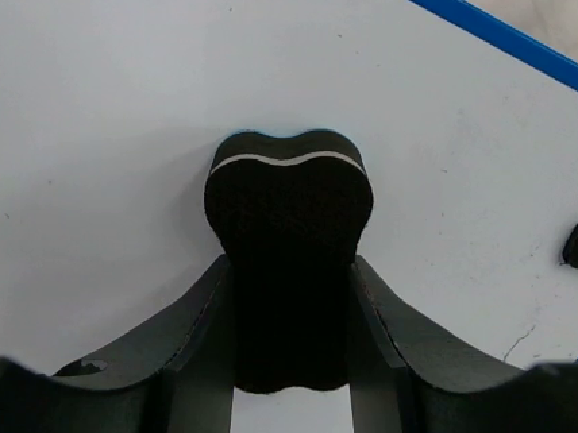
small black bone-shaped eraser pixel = (286, 227)
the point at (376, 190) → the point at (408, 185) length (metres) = 0.009
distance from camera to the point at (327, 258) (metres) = 0.129
